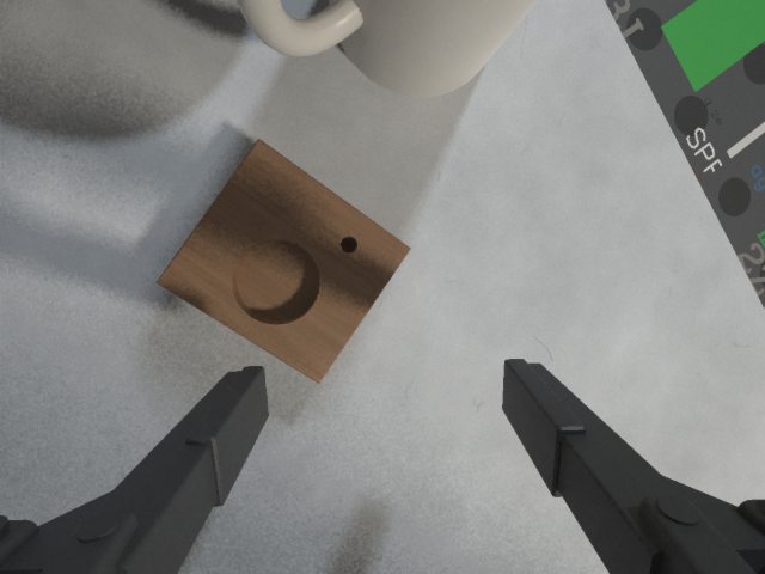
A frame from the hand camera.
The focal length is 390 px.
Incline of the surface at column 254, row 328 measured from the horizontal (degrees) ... 1
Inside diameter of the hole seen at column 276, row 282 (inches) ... 1.2
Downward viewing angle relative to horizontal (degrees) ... 80
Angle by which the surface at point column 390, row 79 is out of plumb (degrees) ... 0
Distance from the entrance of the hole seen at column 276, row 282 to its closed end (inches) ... 0.3
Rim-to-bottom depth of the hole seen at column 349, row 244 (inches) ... 0.3
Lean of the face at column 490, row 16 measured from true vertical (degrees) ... 0
